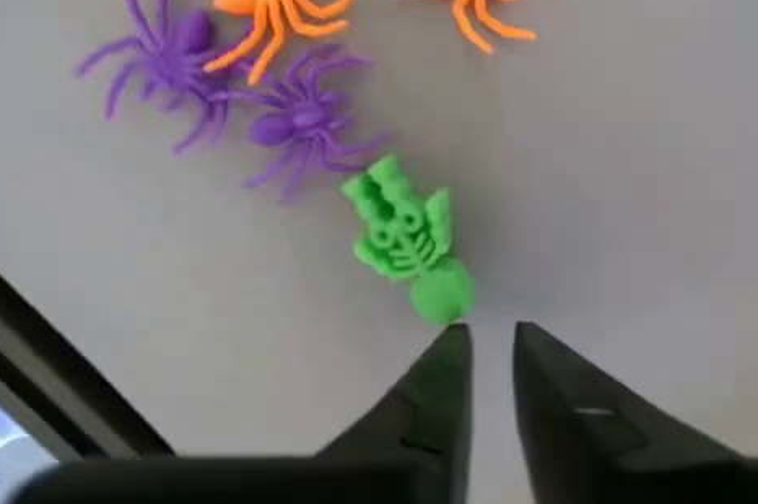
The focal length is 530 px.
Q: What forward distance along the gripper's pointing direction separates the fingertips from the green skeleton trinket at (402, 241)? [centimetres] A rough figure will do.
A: about 1 centimetre
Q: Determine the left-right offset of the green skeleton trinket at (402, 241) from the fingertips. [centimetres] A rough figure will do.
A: left 2 centimetres
